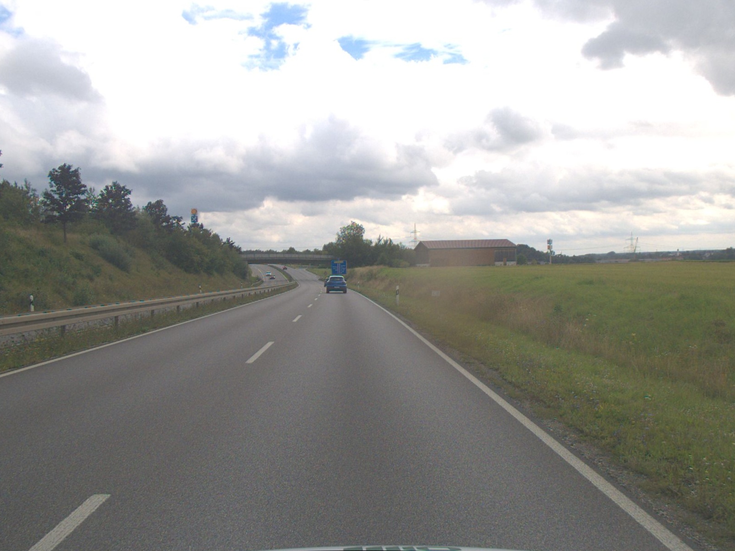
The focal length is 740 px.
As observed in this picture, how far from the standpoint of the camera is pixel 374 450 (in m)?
6.50

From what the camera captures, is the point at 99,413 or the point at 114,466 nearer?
the point at 114,466

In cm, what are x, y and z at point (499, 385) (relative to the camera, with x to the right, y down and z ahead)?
(189, 150, 1064)

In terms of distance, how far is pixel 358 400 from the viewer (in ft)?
30.1

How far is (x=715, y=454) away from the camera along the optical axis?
19.8 feet

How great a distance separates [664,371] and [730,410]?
367 centimetres

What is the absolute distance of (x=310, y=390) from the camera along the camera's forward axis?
9870 mm

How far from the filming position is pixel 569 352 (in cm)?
1621

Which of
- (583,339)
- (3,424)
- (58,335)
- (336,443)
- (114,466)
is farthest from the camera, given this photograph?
(583,339)

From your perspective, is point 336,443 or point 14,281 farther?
point 14,281

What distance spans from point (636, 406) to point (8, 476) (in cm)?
685

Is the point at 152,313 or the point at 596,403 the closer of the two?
the point at 596,403

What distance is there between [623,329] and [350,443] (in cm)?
1254

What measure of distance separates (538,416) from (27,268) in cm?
4975

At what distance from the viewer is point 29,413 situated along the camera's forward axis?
324 inches

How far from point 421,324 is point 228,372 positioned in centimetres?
1241

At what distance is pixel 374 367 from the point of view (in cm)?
1245

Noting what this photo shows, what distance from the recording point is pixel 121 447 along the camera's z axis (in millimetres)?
6601

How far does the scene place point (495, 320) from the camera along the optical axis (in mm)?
27571

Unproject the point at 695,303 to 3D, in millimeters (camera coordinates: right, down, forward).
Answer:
(7780, 634, 17647)

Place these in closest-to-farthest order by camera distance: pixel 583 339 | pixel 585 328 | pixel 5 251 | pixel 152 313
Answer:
pixel 583 339 < pixel 585 328 < pixel 152 313 < pixel 5 251

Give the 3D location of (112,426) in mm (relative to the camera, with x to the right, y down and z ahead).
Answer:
(-2581, 1462, 7508)

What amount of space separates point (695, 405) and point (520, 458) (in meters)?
5.10
